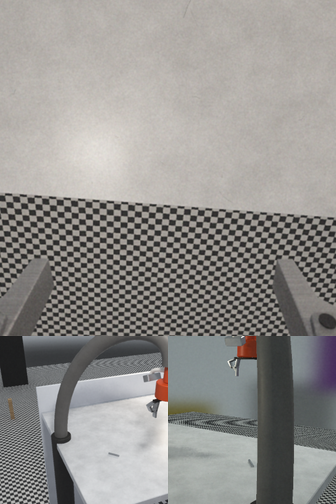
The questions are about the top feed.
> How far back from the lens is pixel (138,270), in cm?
140.7
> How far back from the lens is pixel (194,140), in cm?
33.2
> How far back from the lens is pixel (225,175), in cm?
34.9
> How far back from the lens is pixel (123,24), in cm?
28.8
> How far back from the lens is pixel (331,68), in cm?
29.9
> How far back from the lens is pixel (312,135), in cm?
32.7
